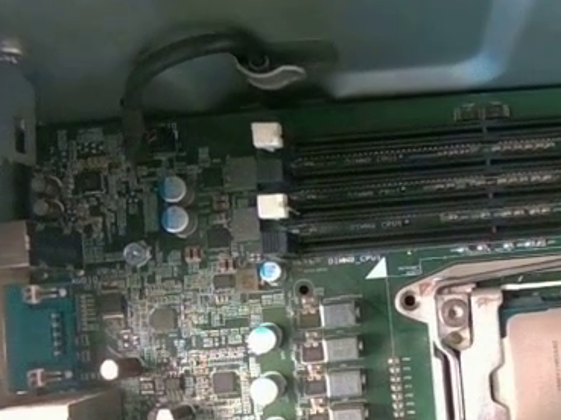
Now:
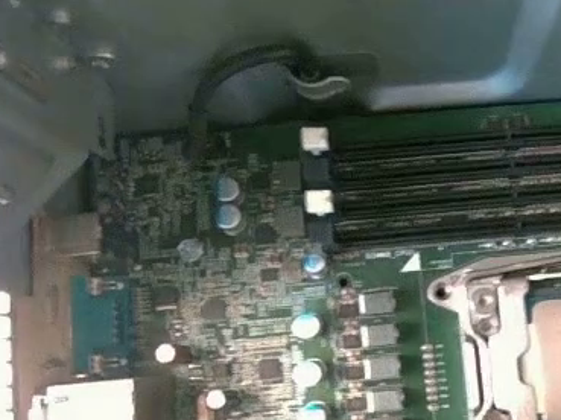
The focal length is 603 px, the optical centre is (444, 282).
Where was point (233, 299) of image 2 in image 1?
[184, 307]
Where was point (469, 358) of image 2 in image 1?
[438, 373]
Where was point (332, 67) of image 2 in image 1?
[285, 54]
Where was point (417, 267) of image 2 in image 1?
[383, 273]
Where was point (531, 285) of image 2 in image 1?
[506, 295]
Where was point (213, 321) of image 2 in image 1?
[164, 331]
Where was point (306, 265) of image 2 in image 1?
[262, 272]
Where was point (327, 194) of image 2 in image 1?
[280, 198]
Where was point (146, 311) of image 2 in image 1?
[91, 319]
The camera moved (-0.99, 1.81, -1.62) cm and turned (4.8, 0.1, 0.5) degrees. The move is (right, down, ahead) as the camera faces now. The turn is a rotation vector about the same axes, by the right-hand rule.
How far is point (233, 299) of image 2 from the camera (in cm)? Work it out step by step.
In image 1: (184, 307)
Lens distortion: small
Corrected for the turn = (184, 307) rotated by (-4.8, -0.1, -0.5) degrees = (181, 360)
Disparity in y = 360 - 299 = 61 px
Pixels from centre = 360 - 282 = 78 px
Depth = (focal length * move down - pixels from centre * move ahead) / disparity = (603 * 1.81 - 78 * (-1.62)) / 61 = (1091.43 - (-126.36)) / 61 = 1217.79 / 61 = 20.0 cm
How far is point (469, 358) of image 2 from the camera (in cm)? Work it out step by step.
In image 1: (438, 373)
Lens distortion: small
Corrected for the turn = (438, 373) rotated by (-4.8, -0.1, -0.5) degrees = (438, 426)
Disparity in y = 426 - 358 = 68 px
Pixels from centre = 426 - 282 = 144 px
Depth = (focal length * move down - pixels from centre * move ahead) / disparity = (603 * 1.81 - 144 * (-1.62)) / 68 = (1091.43 - (-233.28)) / 68 = 1324.71 / 68 = 19.5 cm
